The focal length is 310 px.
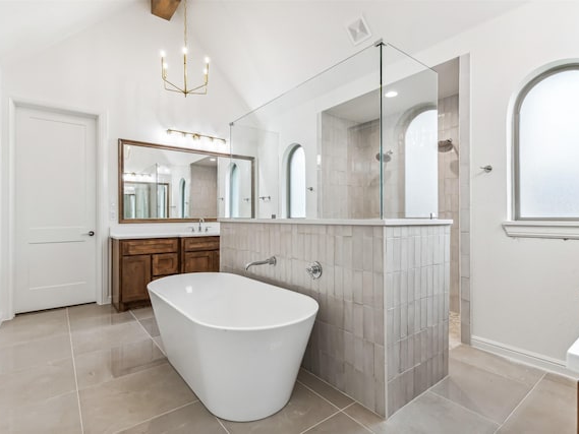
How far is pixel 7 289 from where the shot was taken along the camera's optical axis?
293cm

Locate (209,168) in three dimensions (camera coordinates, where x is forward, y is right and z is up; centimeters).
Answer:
(424, -110, 66)

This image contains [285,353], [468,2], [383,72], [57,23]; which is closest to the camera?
[285,353]

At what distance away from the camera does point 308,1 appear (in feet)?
9.52

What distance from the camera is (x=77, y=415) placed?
1537 mm

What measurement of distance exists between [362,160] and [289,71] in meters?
1.84

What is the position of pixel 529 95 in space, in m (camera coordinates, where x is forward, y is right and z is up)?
(2.16, 1.62, 0.82)

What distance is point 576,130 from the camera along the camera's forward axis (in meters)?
2.01

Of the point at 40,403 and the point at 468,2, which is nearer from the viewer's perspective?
the point at 40,403

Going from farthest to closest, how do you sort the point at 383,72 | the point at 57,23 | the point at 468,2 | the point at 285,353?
the point at 57,23
the point at 468,2
the point at 383,72
the point at 285,353

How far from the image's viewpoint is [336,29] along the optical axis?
2.95 m

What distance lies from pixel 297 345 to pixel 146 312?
226 cm

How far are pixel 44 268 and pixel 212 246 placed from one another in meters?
1.74

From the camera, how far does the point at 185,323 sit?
1567 millimetres

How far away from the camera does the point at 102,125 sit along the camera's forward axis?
342 centimetres

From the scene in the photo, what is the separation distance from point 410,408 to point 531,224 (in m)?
1.38

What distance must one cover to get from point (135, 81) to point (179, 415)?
11.7 ft

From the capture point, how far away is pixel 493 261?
89.0 inches

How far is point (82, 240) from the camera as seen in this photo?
343cm

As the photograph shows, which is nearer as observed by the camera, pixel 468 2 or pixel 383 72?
pixel 383 72

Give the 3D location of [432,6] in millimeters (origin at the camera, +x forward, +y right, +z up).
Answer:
(2374, 1069, 1573)

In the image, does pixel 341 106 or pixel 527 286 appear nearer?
pixel 527 286

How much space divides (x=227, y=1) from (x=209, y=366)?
12.1 ft
